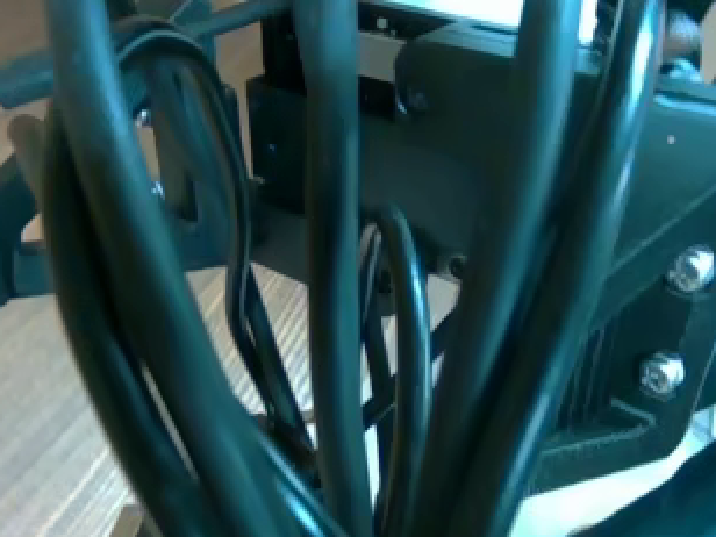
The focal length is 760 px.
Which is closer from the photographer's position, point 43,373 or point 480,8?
point 480,8

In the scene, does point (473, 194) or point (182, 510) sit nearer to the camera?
point (182, 510)

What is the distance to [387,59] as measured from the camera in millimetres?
151

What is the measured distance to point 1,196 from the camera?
0.459ft

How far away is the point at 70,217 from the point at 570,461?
93mm

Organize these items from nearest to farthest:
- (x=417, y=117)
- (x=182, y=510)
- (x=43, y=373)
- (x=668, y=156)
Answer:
(x=182, y=510) < (x=668, y=156) < (x=417, y=117) < (x=43, y=373)

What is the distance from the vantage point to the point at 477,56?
13.9 cm

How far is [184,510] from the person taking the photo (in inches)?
2.70

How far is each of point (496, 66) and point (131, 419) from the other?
9.7 centimetres

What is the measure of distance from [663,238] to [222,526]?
8.4 cm

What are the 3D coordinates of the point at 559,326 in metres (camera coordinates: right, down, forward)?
(0.020, 0.006, 0.076)

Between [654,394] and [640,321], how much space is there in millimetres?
13

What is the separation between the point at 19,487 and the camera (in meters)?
0.461

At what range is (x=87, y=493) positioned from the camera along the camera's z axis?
47.8 centimetres

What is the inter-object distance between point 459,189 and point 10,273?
0.291 ft

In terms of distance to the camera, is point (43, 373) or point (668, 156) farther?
point (43, 373)

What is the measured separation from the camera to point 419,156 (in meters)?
0.154

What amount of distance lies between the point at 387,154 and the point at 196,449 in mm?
98

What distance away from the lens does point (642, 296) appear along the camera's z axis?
0.128 meters

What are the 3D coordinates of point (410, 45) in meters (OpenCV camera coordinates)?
(0.010, -0.042, 0.144)

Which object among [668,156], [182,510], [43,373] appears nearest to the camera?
[182,510]

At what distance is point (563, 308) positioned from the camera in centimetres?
7.6

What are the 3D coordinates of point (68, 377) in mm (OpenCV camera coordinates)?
(-195, 74, 514)
